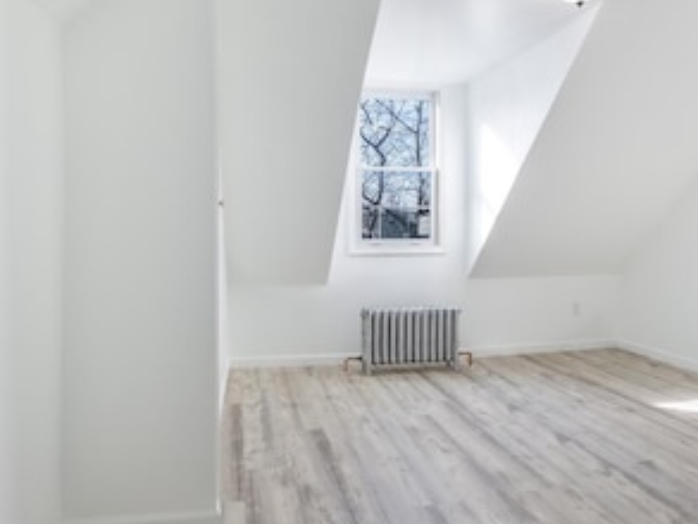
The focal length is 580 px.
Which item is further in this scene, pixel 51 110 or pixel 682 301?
pixel 682 301

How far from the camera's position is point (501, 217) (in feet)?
15.1

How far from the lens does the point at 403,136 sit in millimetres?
5145

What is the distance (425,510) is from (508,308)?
10.3 feet

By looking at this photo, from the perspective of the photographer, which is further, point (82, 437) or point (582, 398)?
point (582, 398)

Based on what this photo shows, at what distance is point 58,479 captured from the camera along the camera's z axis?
2179mm

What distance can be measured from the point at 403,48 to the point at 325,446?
2711mm

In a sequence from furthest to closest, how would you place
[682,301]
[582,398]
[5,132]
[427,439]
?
1. [682,301]
2. [582,398]
3. [427,439]
4. [5,132]

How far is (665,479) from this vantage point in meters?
2.75

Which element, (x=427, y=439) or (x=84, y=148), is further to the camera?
(x=427, y=439)

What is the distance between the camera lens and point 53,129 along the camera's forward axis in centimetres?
200

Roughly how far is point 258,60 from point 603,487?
2835mm

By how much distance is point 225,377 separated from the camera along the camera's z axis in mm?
4375

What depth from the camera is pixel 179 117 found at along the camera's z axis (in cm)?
216

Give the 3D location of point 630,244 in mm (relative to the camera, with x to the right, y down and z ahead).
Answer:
(2556, -176, 5182)

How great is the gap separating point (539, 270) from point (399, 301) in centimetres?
135

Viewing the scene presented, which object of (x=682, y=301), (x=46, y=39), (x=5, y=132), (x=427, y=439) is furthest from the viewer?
(x=682, y=301)

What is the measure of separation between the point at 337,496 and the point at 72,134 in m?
1.87

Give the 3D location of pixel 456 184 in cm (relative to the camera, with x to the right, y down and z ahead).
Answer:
(97, -71, 513)

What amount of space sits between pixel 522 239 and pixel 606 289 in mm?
1304

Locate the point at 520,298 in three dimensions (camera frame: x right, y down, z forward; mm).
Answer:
(1610, 330, 5380)

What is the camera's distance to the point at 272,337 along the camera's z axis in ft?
16.1

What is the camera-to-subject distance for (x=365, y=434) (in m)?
3.41
